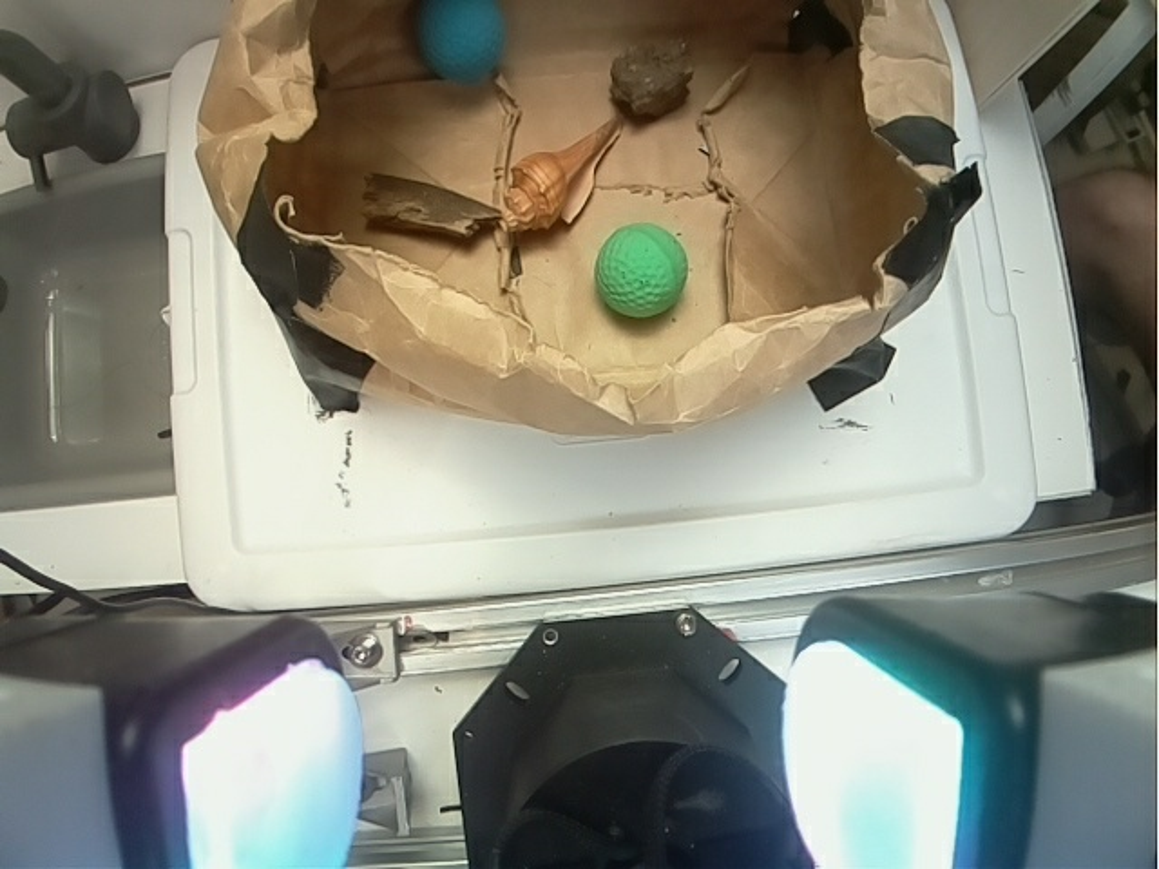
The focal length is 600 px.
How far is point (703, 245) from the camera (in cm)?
28.4
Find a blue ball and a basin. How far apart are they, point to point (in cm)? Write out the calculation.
Blue ball: pixel (459, 38), depth: about 25.5 cm
Basin: pixel (73, 344), depth: about 31.9 cm
Offset across the image: about 26.0 cm
Depth offset = 31.9 - 25.5 = 6.4 cm
Straight-line distance = sqrt(offset across the image^2 + depth offset^2) = sqrt(26.0^2 + 6.4^2) = 26.8 cm
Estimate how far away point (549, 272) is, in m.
0.285
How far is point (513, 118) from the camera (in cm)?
28.8
